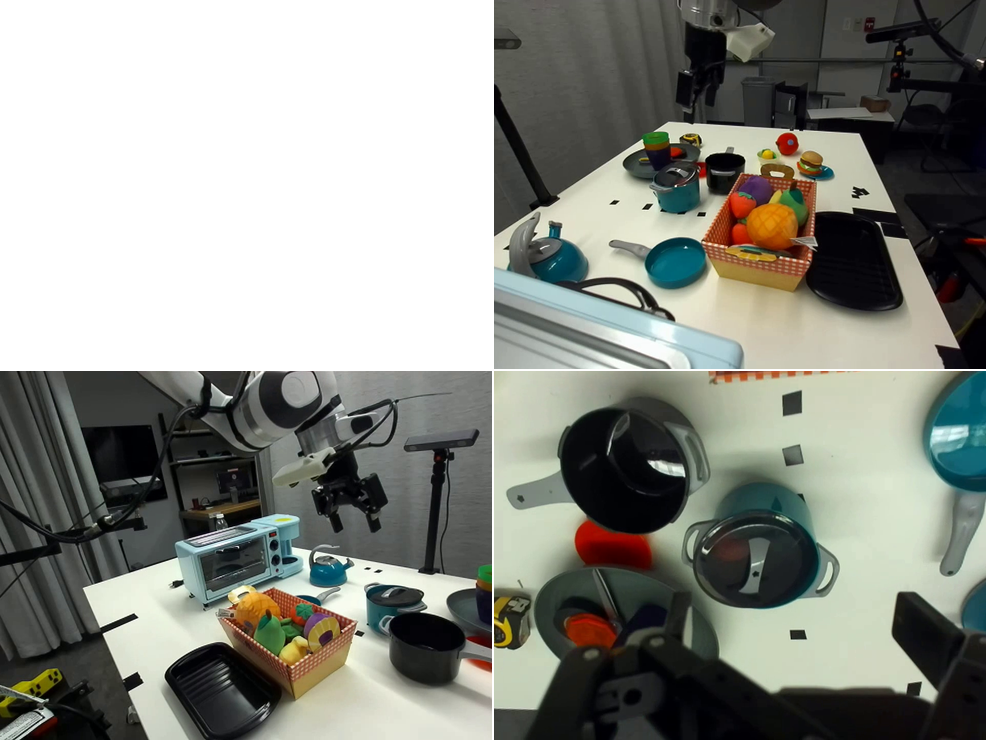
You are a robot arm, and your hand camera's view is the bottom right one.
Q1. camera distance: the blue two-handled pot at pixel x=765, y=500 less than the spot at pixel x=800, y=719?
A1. No.

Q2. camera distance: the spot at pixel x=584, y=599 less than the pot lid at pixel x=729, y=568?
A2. No.

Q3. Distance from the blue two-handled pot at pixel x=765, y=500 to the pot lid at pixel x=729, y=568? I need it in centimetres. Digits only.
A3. 7.2

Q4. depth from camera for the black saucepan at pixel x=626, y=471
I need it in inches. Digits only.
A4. 15.3

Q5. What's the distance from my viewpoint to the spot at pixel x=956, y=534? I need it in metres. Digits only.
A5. 0.402

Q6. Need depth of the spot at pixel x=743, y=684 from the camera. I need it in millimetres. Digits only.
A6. 90

